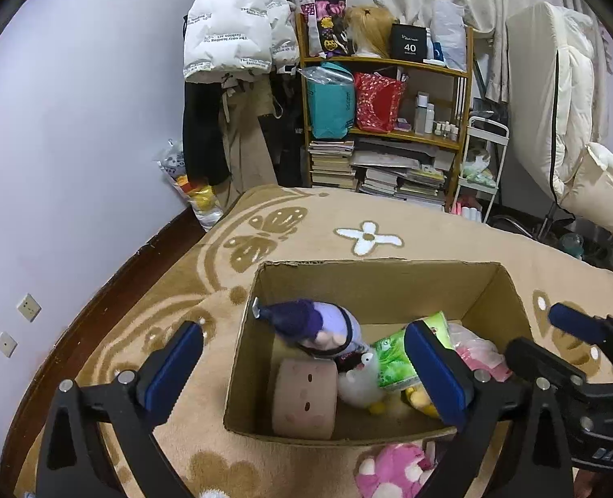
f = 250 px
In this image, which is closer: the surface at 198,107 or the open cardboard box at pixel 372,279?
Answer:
The open cardboard box at pixel 372,279.
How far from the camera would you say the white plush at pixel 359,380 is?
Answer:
0.204 meters.
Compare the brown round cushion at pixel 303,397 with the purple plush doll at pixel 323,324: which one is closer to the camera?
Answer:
The brown round cushion.
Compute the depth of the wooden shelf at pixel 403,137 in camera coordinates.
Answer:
0.919 meters.
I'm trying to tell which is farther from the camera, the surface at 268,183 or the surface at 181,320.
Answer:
The surface at 268,183.
